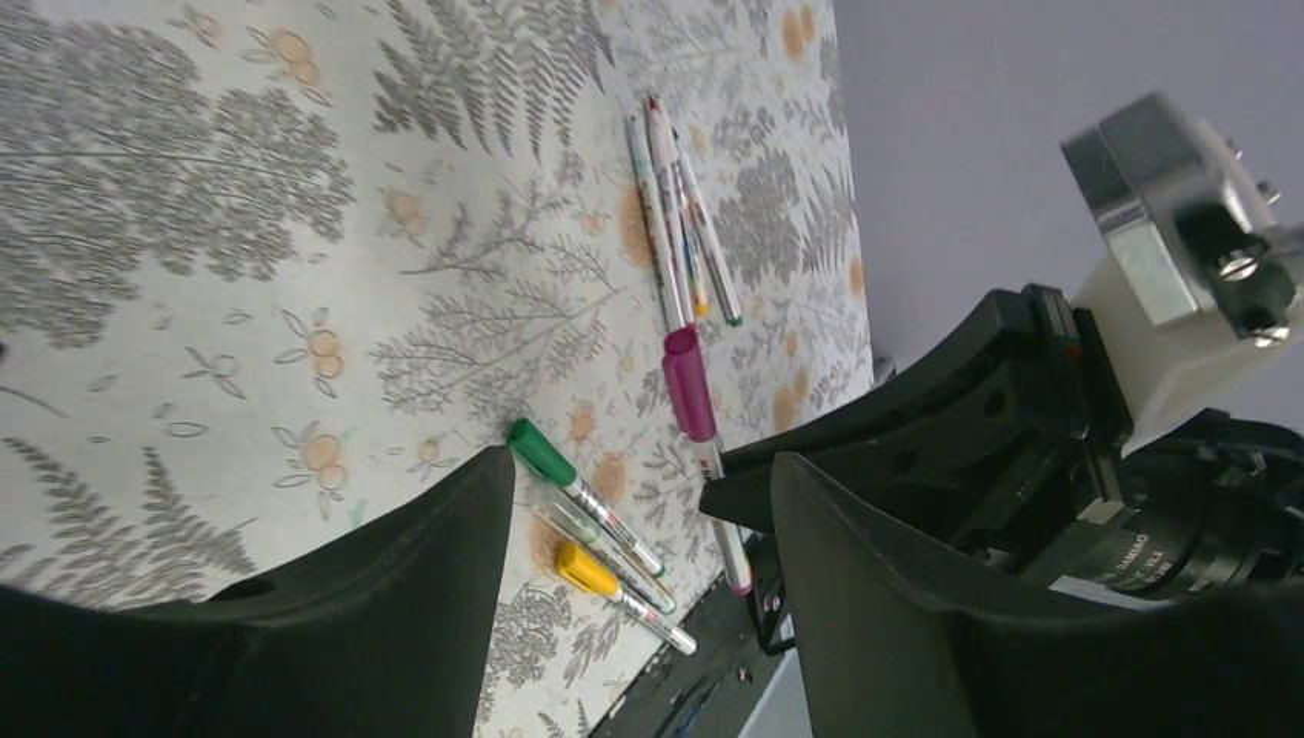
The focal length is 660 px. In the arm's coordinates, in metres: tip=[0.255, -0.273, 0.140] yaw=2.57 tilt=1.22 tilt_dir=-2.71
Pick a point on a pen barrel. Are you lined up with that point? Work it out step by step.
Pen barrel: pixel (635, 608)
Going straight down, the gripper lands at: (327, 440)
Offset right in the image ≈ 0.173 m
Offset up in the image ≈ -0.098 m
Image right, in the arm's axes = (cos(yaw), sin(yaw)) = (cos(2.57), sin(2.57)) = (-0.841, 0.541)
Image up, in the arm's axes = (-sin(yaw), cos(yaw)) = (-0.541, -0.841)
Move = offset right × image right + offset up × image up = 0.173 × (-0.841, 0.541) + (-0.098) × (-0.541, -0.841) = (-0.092, 0.176) m
Target = tip + move = (0.255, -0.273) + (-0.092, 0.176) = (0.163, -0.097) m
Distance to move = √((-0.092)² + 0.176²) = 0.199 m
Lined up (within 0.02 m)? 0.199 ≥ 0.02, so no
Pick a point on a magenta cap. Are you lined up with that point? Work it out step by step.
Magenta cap: pixel (681, 362)
Going straight down, the gripper lands at: (327, 440)
Offset right in the image ≈ 0.050 m
Offset up in the image ≈ 0.025 m
Image right, in the arm's axes = (cos(yaw), sin(yaw)) = (cos(2.57), sin(2.57)) = (-0.841, 0.541)
Image up, in the arm's axes = (-sin(yaw), cos(yaw)) = (-0.541, -0.841)
Move = offset right × image right + offset up × image up = 0.050 × (-0.841, 0.541) + 0.025 × (-0.541, -0.841) = (-0.056, 0.006) m
Target = tip + move = (0.255, -0.273) + (-0.056, 0.006) = (0.199, -0.267) m
Distance to move = √((-0.056)² + 0.006²) = 0.056 m
Lined up (within 0.02 m)? 0.056 ≥ 0.02, so no
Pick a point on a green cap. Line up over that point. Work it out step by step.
Green cap: pixel (540, 454)
Going straight down, the gripper lands at: (327, 440)
Offset right in the image ≈ 0.092 m
Offset up in the image ≈ -0.010 m
Image right, in the arm's axes = (cos(yaw), sin(yaw)) = (cos(2.57), sin(2.57)) = (-0.841, 0.541)
Image up, in the arm's axes = (-sin(yaw), cos(yaw)) = (-0.541, -0.841)
Move = offset right × image right + offset up × image up = 0.092 × (-0.841, 0.541) + (-0.010) × (-0.541, -0.841) = (-0.072, 0.058) m
Target = tip + move = (0.255, -0.273) + (-0.072, 0.058) = (0.183, -0.215) m
Distance to move = √((-0.072)² + 0.058²) = 0.092 m
Lined up before the move (within 0.02 m)? 0.092 ≥ 0.02, so no
